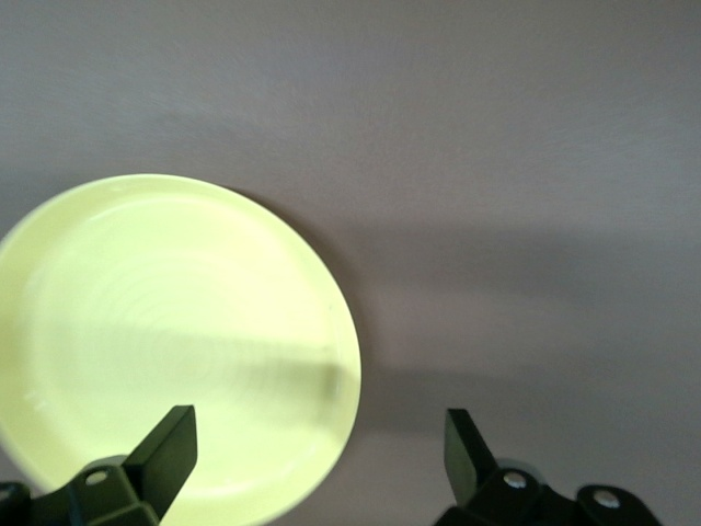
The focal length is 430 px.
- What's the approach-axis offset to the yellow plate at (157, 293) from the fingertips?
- Approx. 2.1 in.
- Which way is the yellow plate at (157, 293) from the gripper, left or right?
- Left.
